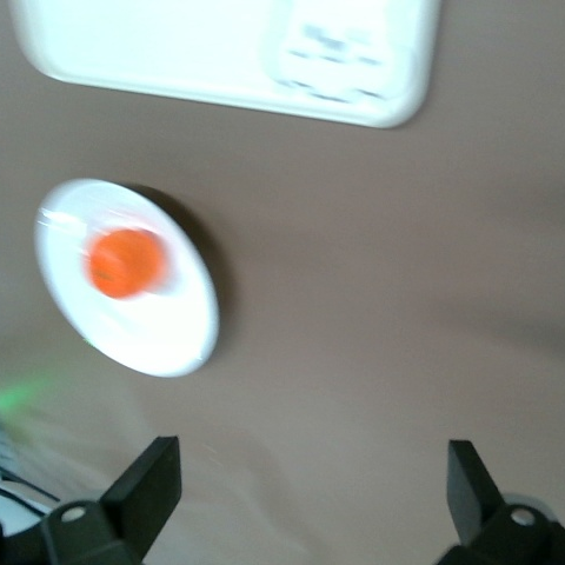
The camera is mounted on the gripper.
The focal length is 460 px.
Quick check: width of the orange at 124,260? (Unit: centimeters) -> It measures about 7.8 cm.
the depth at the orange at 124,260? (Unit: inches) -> Maybe 17.0 in.
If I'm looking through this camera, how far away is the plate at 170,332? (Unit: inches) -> It's about 20.2 in away.
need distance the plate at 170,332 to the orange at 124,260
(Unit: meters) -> About 0.111 m.
